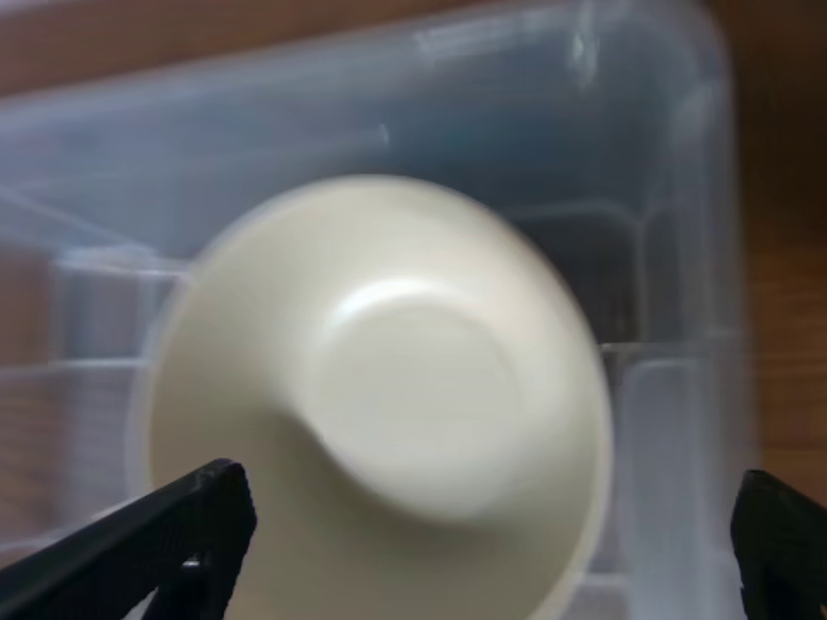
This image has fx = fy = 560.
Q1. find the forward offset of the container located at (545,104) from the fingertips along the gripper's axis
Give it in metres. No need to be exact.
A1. 0.12 metres

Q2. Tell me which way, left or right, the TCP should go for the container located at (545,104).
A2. right

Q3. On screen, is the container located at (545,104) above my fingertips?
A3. yes

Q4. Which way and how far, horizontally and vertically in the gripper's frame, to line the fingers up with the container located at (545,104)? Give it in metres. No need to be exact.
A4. right by 0.02 metres, up by 0.06 metres

